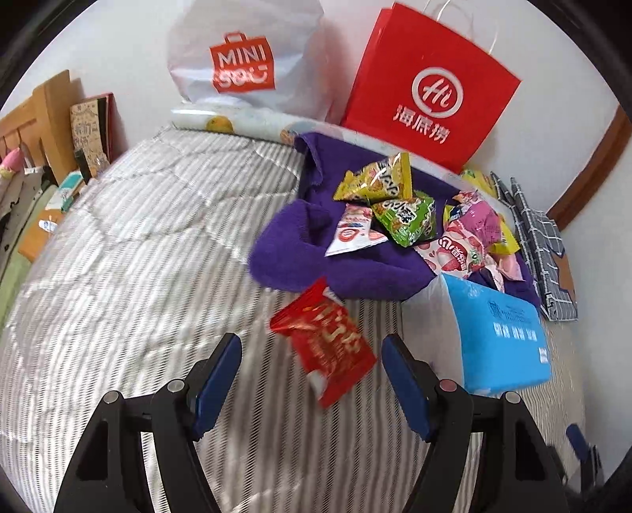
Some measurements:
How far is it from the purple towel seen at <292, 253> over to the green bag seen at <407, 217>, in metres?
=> 0.119m
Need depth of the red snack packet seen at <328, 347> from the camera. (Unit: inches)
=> 5.3in
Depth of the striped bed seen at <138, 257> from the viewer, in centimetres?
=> 15.9cm
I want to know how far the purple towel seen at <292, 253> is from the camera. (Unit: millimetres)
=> 157mm
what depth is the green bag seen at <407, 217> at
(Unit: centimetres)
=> 20.7cm
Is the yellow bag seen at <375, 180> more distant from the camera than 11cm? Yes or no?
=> yes
